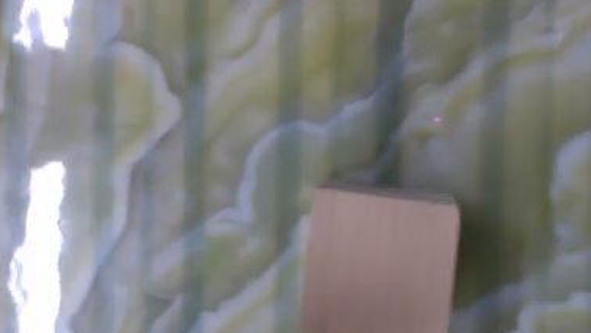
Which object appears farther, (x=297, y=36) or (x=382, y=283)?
(x=297, y=36)

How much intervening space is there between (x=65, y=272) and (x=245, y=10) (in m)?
0.136

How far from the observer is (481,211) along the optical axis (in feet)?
0.917

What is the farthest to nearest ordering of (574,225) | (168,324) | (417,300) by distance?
(168,324), (574,225), (417,300)

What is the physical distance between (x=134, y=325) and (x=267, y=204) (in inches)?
3.06

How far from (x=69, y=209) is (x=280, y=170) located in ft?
0.305

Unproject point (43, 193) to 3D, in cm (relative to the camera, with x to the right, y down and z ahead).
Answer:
(-10.9, 1.2, 30.2)

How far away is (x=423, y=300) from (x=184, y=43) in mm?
141

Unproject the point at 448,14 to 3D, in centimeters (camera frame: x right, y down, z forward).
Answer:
(5.9, -5.9, 27.8)

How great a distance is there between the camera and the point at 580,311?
27.6 centimetres

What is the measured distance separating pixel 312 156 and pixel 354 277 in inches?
2.57

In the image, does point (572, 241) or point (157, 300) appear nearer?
point (572, 241)

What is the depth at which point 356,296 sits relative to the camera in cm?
23.9

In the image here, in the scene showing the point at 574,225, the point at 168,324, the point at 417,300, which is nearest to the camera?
the point at 417,300

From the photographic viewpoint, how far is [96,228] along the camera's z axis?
300 mm

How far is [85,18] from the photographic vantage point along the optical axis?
0.296m

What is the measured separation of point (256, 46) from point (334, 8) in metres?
0.034

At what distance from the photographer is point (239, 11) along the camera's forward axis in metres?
0.288

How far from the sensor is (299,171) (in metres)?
0.288

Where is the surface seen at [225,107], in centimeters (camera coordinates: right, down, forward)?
(-2.9, -2.4, 29.1)

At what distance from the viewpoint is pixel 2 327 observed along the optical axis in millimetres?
307

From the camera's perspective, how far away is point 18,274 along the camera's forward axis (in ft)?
1.001

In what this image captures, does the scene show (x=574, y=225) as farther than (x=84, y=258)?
No
